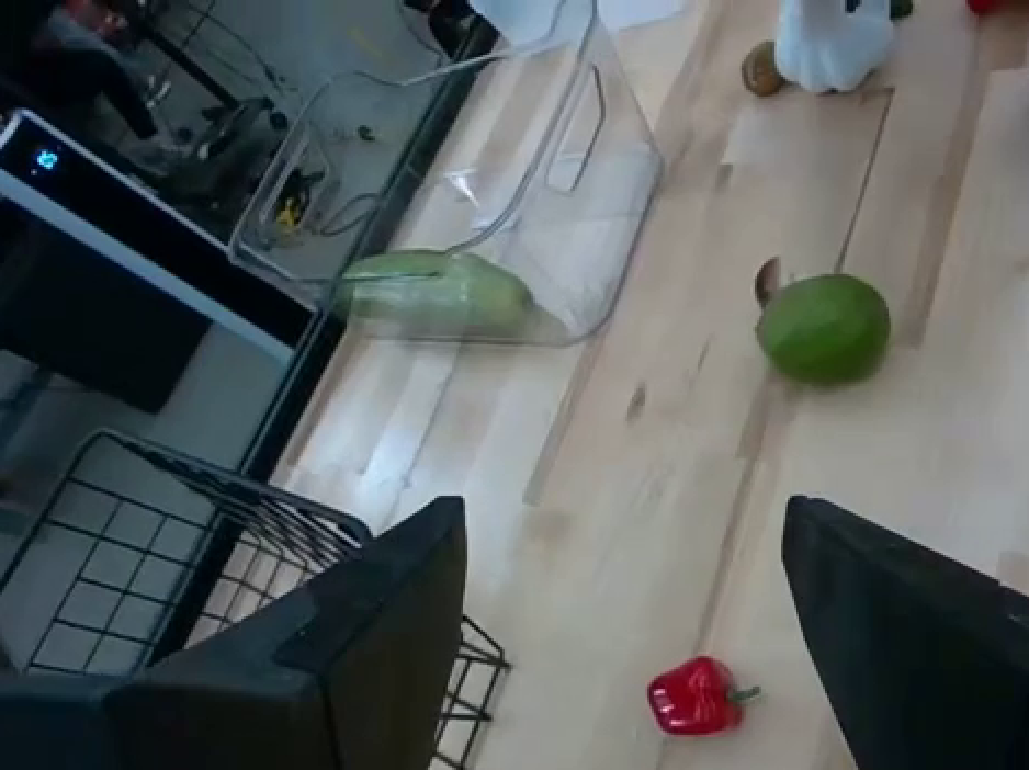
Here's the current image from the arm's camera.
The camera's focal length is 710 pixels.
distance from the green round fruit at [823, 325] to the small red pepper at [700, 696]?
~15.3cm
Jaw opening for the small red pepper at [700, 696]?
~3.3cm
